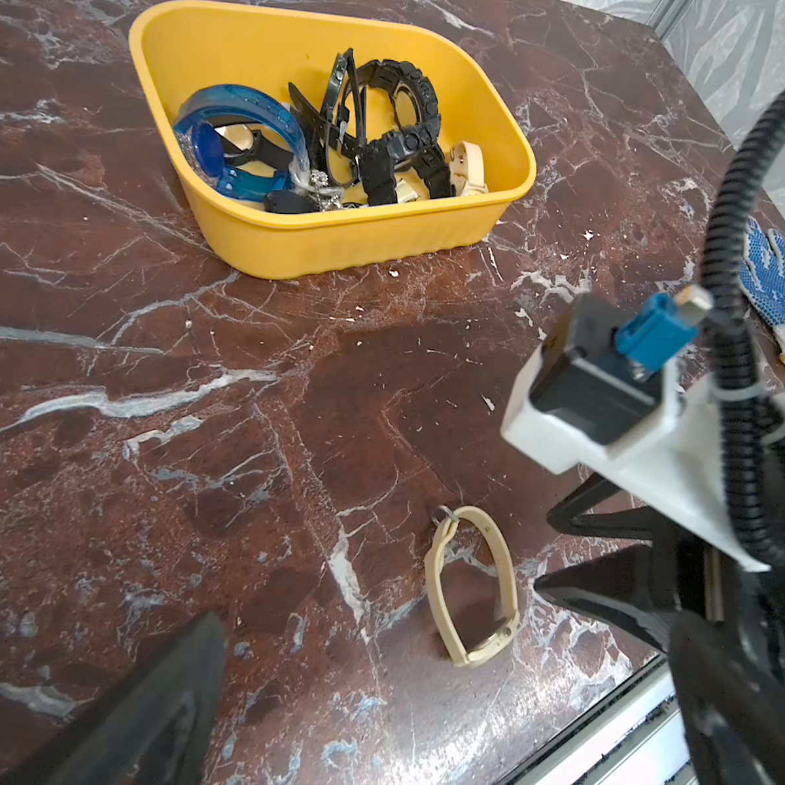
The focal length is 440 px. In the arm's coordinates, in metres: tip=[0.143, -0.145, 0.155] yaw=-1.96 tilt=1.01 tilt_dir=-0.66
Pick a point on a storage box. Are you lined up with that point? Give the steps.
Storage box: at (197, 44)
Where the gripper would land if lowered straight down: (333, 638)
Error right in the image ≈ -0.130 m
Error up in the image ≈ 0.311 m
Image right, in the arm's axes = (cos(yaw), sin(yaw)) = (cos(-1.96), sin(-1.96)) = (-0.379, -0.925)
Image up, in the arm's axes = (-sin(yaw), cos(yaw)) = (0.925, -0.379)
Move = error right × image right + error up × image up = -0.130 × (-0.379, -0.925) + 0.311 × (0.925, -0.379) = (0.337, 0.002) m
Target = tip + move = (0.143, -0.145) + (0.337, 0.002) = (0.480, -0.143) m
Distance to move = √(0.337² + 0.002²) = 0.337 m
Lined up (within 0.02 m)? 0.337 ≥ 0.02, so no
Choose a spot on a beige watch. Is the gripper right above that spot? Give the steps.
Beige watch: at (472, 658)
Where the gripper would land if lowered straight down: (333, 638)
Error right in the image ≈ 0.063 m
Error up in the image ≈ -0.008 m
Image right, in the arm's axes = (cos(yaw), sin(yaw)) = (cos(-1.96), sin(-1.96)) = (-0.379, -0.925)
Image up, in the arm's axes = (-sin(yaw), cos(yaw)) = (0.925, -0.379)
Move = error right × image right + error up × image up = 0.063 × (-0.379, -0.925) + (-0.008) × (0.925, -0.379) = (-0.031, -0.055) m
Target = tip + move = (0.143, -0.145) + (-0.031, -0.055) = (0.112, -0.200) m
Distance to move = √((-0.031)² + (-0.055)²) = 0.063 m
Lined up (within 0.02 m)? 0.063 ≥ 0.02, so no
